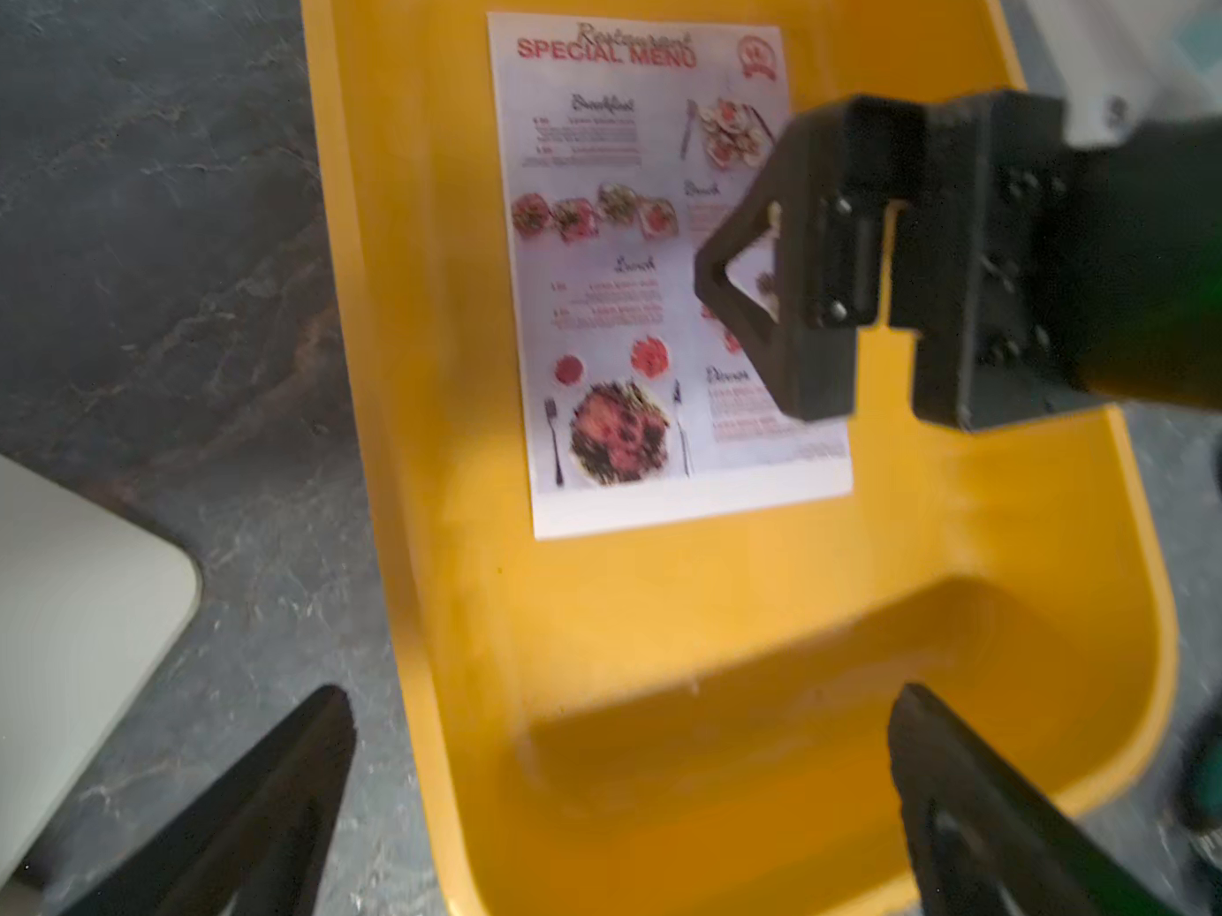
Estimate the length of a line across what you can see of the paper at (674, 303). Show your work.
Real size ≈ 20.7 cm
Edge pixels: (648, 23), (694, 517)
Size in pixels = √((694 - 648)² + (517 - 23)²) = 496 px
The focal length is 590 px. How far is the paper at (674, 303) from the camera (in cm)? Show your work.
Distance = focal length · real size / size in pixels = 590 · 20.7 / 496 = 24.6 cm
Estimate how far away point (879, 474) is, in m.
0.263
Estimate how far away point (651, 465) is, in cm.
23.8
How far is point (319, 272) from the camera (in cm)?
22.4
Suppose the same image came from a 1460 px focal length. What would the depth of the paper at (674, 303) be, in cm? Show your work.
Distance = focal length · real size / size in pixels = 1460 · 20.7 / 496 = 60.9 cm
